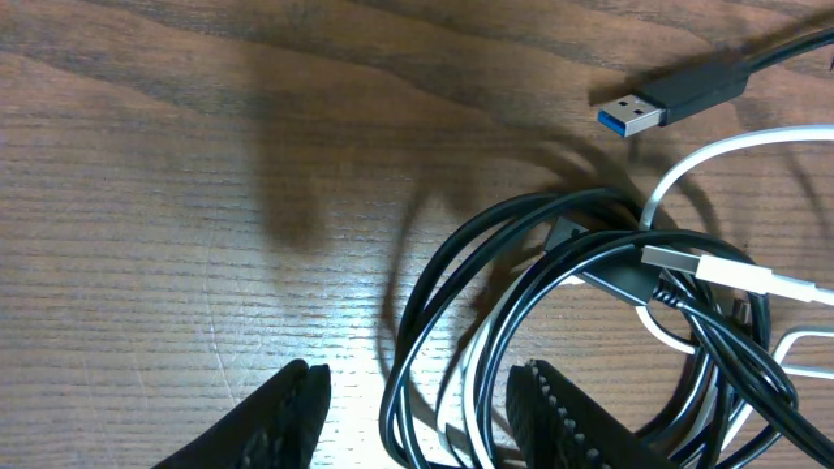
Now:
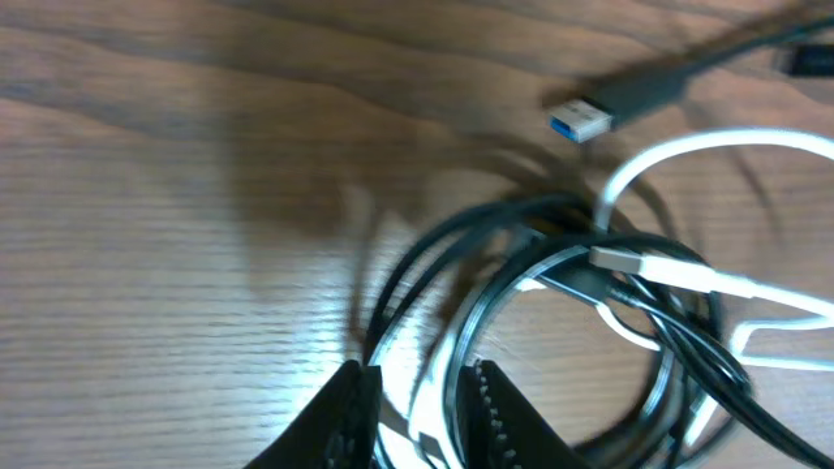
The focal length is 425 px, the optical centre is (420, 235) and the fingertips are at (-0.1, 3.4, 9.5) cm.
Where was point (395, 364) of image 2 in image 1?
[426, 355]
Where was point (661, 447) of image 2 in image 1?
[692, 455]
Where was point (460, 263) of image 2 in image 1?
[499, 255]
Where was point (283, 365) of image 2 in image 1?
[316, 349]
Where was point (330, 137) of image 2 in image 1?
[375, 121]
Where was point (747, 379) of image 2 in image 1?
[790, 388]
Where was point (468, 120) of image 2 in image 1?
[515, 109]
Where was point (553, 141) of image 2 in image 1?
[599, 134]
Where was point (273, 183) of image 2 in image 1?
[316, 164]
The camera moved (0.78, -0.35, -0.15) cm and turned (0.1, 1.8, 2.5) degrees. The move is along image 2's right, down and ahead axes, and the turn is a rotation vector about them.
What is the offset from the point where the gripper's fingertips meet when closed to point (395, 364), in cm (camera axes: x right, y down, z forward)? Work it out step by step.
Same point in image 1: (426, 355)
Lens distortion: small
Without the rotation = (426, 355) rotated by (-0.1, -1.8, -2.5) degrees = (418, 356)
Disparity in x = 418 − 395 = 23 px
Pixels from centre = 418 − 420 = -2 px
Depth = (focal length × move right − pixels from centre × move ahead) / disparity = (425 × 0.78 − (-2) × (-0.15)) / 23 = (331.5 − 0.3) / 23 = 331.2 / 23 = 14.4 cm
Right of the camera = (x − centre x) × depth / focal length = (395 − 420) × 14.4 / 425 = -0.8 cm
Down from the camera = (y − centre y) × depth / focal length = (364 − 235) × 14.4 / 425 = 4.4 cm
From the fingertips = (right, down, depth) − fingertips = (-0.8, 4.4, 14.4) − (-0.1, 3.4, 9.5) = (-0.7, 1.0, 4.9) cm
If I closed now, would that point be between the fingertips? no
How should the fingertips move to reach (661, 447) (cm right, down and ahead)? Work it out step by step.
Same point in image 1: (692, 455)
Lens distortion: small
Without the rotation = (692, 455) rotated by (-0.1, -1.8, -2.5) degrees = (683, 440)
Disparity in x = 683 − 661 = 22 px
Pixels from centre = 683 − 420 = 263 px
Depth = (focal length × move right − pixels from centre × move ahead) / disparity = (425 × 0.78 − 263 × (-0.15)) / 22 = (331.5 − (-39.45)) / 22 = 370.95 / 22 = 16.9 cm
Right of the camera ≈ 9.7 cm
Down from the camera ≈ 8.6 cm
From the fingertips = (right, down, depth) − fingertips = (9.7, 8.6, 16.9) − (-0.1, 3.4, 9.5) = (9.8, 5.2, 7.4) cm
If I closed now, would that point be between the fingertips? no
